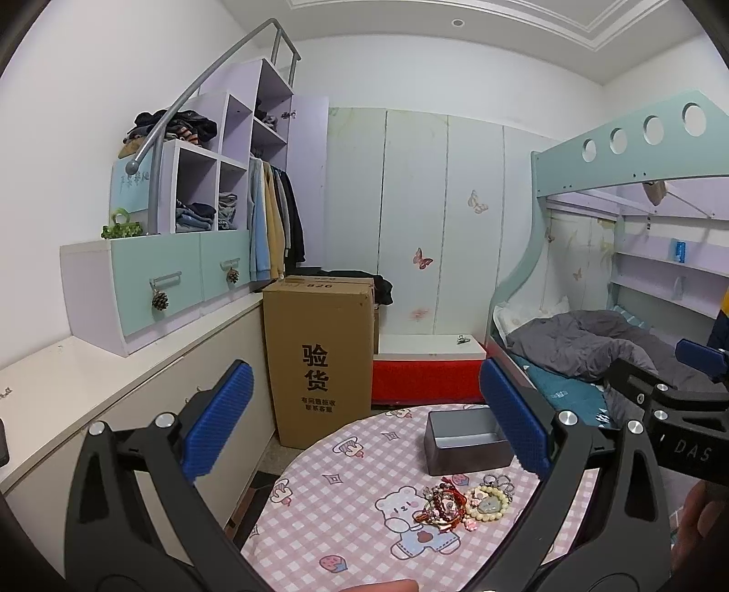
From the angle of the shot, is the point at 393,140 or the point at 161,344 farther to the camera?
the point at 393,140

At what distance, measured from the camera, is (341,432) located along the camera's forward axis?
0.46 meters

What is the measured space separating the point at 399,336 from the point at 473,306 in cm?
52.4

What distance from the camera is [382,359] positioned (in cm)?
151.0

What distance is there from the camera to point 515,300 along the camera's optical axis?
5.622 feet

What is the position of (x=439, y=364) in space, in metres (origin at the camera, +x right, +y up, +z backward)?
(0.401, -0.458, -1.466)

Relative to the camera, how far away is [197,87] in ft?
2.19

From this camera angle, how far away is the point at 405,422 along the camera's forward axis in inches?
19.37

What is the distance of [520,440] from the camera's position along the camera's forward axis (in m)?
0.07

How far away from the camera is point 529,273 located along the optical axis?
1.67 metres

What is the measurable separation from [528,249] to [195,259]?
184.2cm

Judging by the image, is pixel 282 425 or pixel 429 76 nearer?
pixel 282 425

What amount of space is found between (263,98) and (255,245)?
1055 millimetres

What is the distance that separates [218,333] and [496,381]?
2.888ft

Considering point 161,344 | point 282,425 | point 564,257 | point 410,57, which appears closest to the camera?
point 161,344

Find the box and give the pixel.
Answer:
[467, 442]

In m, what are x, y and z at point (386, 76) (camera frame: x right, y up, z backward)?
(0.130, 1.371, -1.523)

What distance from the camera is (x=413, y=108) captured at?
1560 mm
